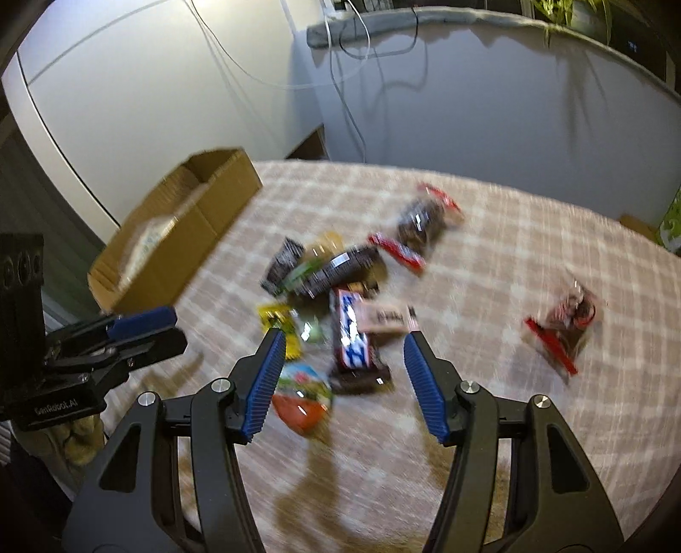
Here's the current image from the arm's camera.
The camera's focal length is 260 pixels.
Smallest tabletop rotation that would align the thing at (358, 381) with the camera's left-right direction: 1 deg
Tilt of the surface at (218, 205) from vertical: 5 deg
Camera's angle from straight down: 37 deg
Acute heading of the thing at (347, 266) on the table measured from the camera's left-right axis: 34 deg
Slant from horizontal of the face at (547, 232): 0 deg
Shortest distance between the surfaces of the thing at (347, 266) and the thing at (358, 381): 54 millimetres
